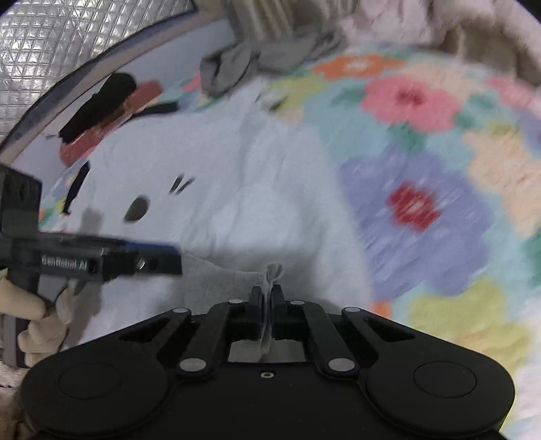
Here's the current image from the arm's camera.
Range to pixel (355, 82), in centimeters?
Approximately 33.5 centimeters.
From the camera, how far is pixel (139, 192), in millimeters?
Approximately 316 millimeters.
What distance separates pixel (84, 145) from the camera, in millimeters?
Approximately 608 millimeters.
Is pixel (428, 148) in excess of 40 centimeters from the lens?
No.
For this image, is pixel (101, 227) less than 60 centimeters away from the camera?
Yes.
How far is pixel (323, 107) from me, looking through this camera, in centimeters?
Approximately 30.8 centimeters.
